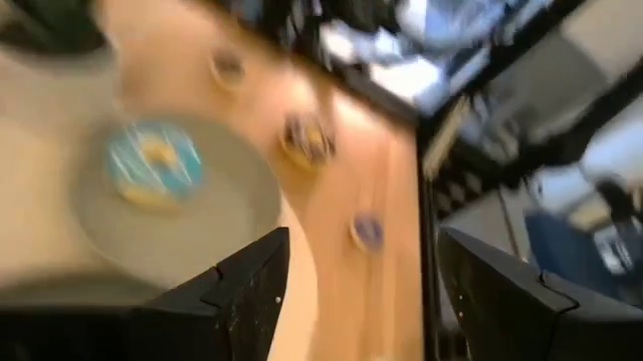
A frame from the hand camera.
Operator: Slicing the image top to bottom at a point between the mini brown donut at (306, 136) and the blue-iced donut at (153, 160), would the mini brown donut at (306, 136) be in the left or right half?
A. right
B. left
Robot: A. right
Operator: Is the claim 'the blue-iced donut at (153, 160) is not on the right side of the photo' correct?
A. yes
B. no
Robot: A. yes
Operator: With +z pointing forward from the camera, does the blue-iced donut at (153, 160) have the greater z coordinate compared with the mini brown donut at (306, 136)?
A. no
B. yes
Robot: A. no
